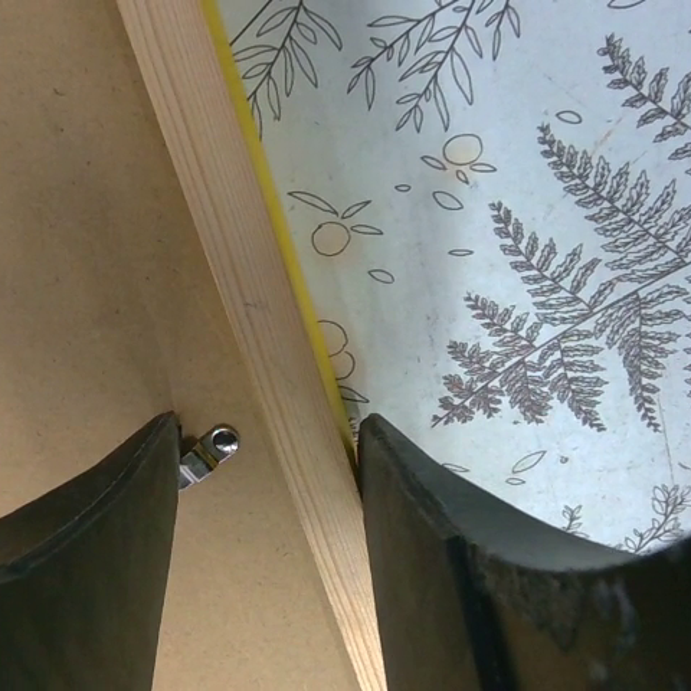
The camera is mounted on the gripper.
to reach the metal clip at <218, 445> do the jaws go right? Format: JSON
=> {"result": false}
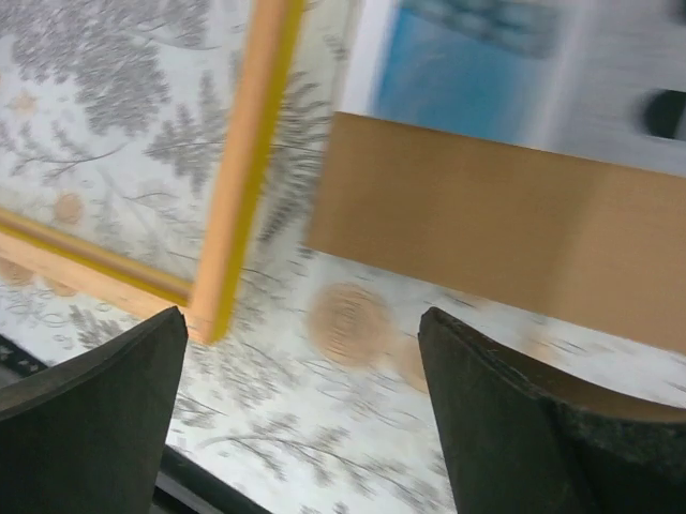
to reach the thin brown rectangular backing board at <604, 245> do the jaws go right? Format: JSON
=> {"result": true}
